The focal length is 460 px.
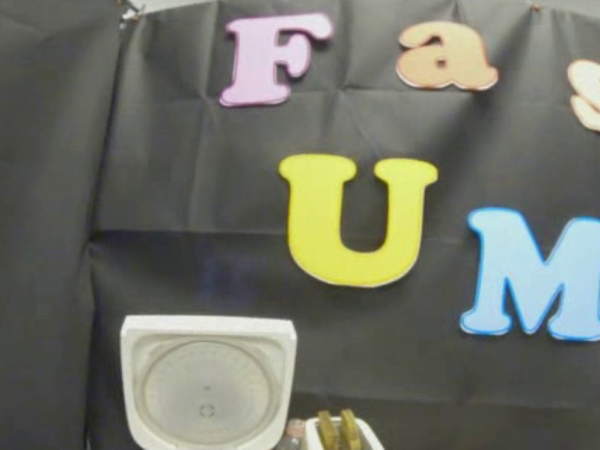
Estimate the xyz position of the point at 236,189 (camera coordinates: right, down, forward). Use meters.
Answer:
(-0.163, -0.106, 1.150)

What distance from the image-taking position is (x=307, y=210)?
1084 mm

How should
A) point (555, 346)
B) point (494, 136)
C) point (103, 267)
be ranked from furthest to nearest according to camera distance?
point (103, 267) > point (494, 136) > point (555, 346)

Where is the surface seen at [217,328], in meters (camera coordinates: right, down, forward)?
(-0.120, 0.171, 0.629)

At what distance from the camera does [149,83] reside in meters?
1.31

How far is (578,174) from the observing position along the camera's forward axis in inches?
37.26

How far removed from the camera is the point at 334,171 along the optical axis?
1.08 m

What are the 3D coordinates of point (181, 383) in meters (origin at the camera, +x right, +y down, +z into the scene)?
(-0.184, 0.275, 0.633)

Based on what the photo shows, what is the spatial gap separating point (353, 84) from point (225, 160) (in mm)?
413

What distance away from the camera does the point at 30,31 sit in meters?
0.95

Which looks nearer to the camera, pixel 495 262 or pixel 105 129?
pixel 495 262

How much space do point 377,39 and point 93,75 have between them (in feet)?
2.75

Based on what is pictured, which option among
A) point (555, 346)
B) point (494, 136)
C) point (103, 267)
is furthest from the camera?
point (103, 267)

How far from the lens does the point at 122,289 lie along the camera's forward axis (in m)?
1.15

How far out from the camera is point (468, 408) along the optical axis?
36.50 inches

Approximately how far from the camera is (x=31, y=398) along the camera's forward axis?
2.915ft

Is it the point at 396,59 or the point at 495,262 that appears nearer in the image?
the point at 495,262

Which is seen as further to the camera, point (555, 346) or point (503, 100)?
point (503, 100)

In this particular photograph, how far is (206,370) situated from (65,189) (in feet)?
2.53

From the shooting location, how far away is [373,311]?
3.349 ft

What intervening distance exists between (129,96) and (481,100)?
40.33 inches

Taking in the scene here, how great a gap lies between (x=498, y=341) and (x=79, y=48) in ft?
4.81
